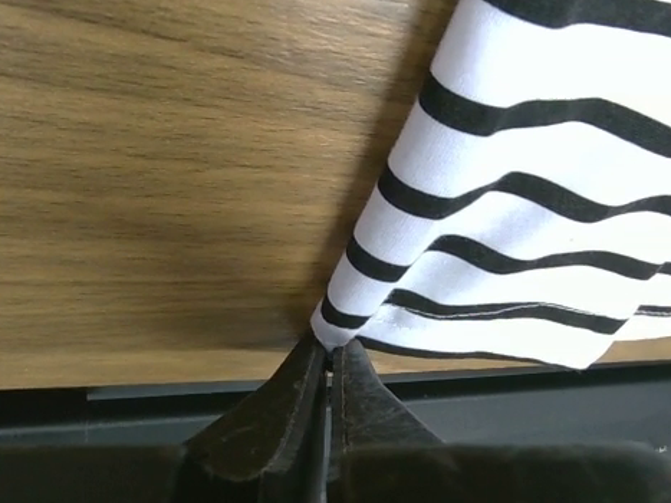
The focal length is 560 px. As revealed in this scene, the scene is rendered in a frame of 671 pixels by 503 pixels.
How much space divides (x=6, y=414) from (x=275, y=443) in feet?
0.343

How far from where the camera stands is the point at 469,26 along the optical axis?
84mm

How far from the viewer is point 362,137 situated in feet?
0.337

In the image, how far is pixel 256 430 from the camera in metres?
0.084

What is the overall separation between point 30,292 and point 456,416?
0.516ft

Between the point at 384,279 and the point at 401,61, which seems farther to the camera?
the point at 384,279

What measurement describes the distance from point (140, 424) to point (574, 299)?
5.08 inches

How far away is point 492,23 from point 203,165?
5.2 centimetres

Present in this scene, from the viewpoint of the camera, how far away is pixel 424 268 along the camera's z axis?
0.131 meters

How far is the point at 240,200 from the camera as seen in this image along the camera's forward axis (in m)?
0.107

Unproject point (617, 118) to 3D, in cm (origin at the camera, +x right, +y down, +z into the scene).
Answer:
(5.4, -2.5, 10.7)

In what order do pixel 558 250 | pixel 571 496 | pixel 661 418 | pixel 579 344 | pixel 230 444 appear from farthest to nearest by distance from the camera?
1. pixel 661 418
2. pixel 579 344
3. pixel 558 250
4. pixel 230 444
5. pixel 571 496

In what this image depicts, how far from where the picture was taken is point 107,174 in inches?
3.76

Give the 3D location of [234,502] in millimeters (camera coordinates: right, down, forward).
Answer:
(-8, 20, 44)

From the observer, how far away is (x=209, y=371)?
0.487 ft

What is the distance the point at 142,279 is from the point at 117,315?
13 millimetres

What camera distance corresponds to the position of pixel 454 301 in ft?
0.462

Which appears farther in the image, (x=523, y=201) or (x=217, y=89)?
(x=523, y=201)

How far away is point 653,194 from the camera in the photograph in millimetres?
125

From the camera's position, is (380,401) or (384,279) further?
(384,279)

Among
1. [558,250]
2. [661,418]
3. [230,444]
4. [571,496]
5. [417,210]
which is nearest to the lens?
[571,496]

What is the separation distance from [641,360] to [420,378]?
95mm

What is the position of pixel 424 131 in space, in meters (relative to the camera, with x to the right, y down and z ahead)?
(0.015, -0.020, 0.096)
